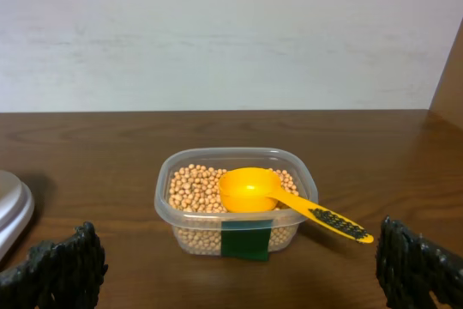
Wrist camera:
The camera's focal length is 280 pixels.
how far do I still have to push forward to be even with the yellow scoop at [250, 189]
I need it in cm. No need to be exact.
17 cm
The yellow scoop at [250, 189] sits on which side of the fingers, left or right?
right
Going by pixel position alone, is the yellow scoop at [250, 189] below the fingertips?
no
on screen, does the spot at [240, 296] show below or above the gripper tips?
below
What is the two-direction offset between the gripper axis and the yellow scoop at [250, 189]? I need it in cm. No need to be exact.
2 cm right, then 8 cm down
